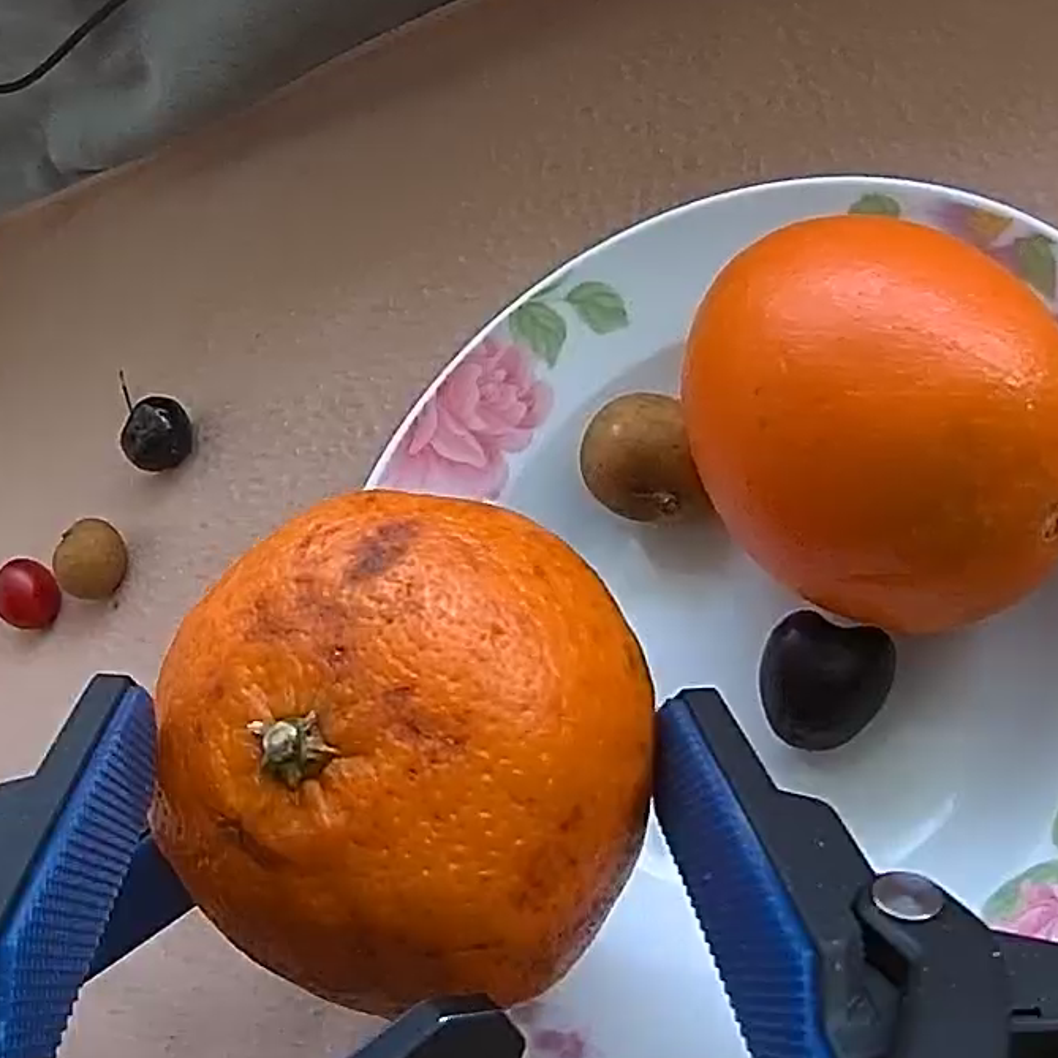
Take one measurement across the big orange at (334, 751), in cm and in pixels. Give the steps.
Real span: about 6.0 cm
Opposite edges: (156, 745), (653, 763)
Span in the image = sqrt((653 - 156)^2 + (763 - 745)^2) = 497 px
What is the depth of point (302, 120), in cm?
37.0
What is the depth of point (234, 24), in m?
0.332
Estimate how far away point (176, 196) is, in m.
0.411
